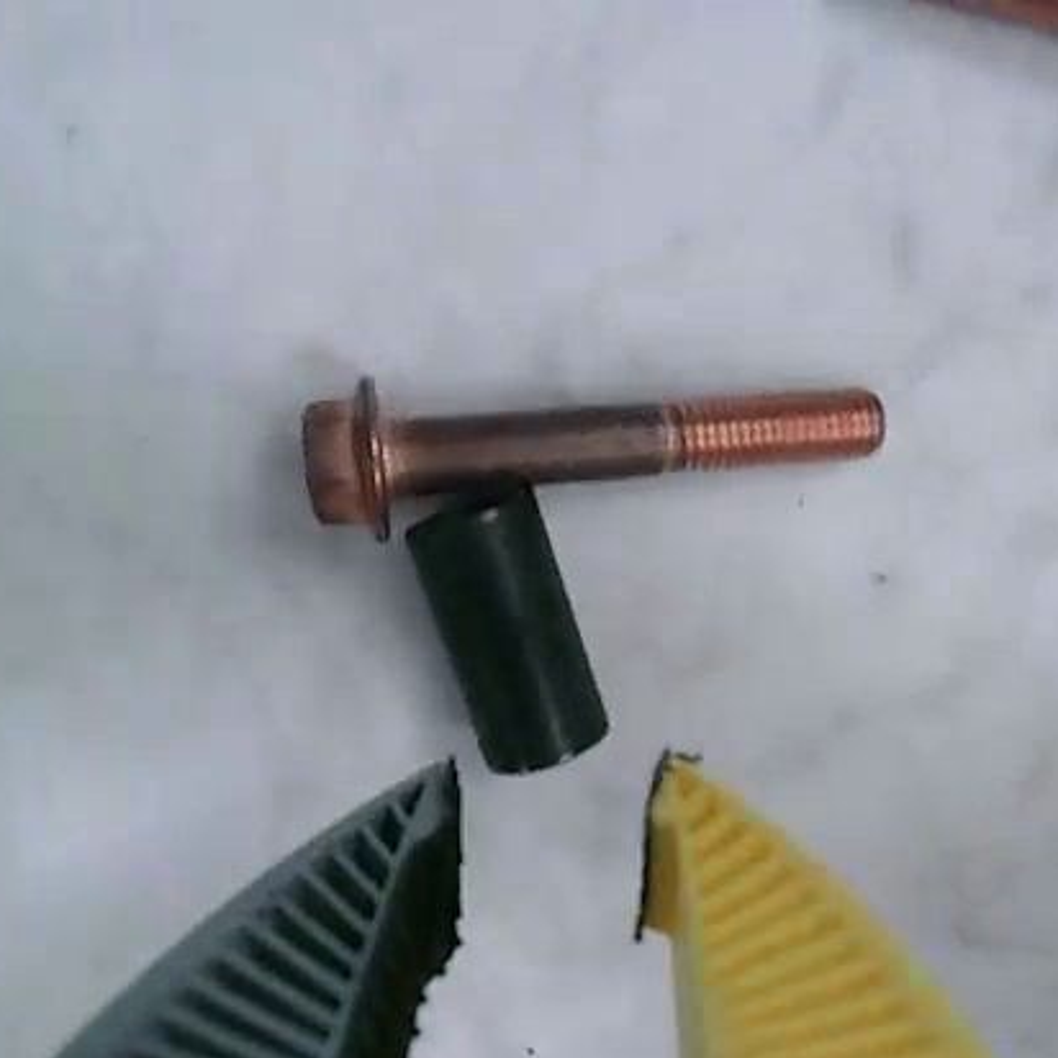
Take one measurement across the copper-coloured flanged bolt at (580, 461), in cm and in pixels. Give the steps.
True size ≈ 6.3 cm
Opposite edges: (303, 457), (786, 464)
Apparent size = √((786 − 303)² + (464 − 457)²) = 483 px
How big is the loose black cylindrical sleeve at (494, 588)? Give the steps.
True size ≈ 3.8 cm
Opposite edges: (460, 490), (555, 764)
Apparent size = √((555 − 460)² + (764 − 490)²) = 290 px
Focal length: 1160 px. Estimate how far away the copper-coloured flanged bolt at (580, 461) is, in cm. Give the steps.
Distance = focal length × true size ÷ apparent size = 1160 × 6.3 ÷ 483 = 15.1 cm
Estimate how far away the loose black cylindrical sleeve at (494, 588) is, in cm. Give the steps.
Distance = focal length × true size ÷ apparent size = 1160 × 3.8 ÷ 290 = 15.2 cm
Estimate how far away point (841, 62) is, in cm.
14.8
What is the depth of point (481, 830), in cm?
16.9
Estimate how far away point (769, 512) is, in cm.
16.0
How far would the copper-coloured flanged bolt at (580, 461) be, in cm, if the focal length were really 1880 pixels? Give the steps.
Distance = focal length × true size ÷ apparent size = 1880 × 6.3 ÷ 483 = 24.5 cm
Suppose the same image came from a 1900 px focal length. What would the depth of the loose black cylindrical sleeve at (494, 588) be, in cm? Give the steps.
Distance = focal length × true size ÷ apparent size = 1900 × 3.8 ÷ 290 = 24.9 cm
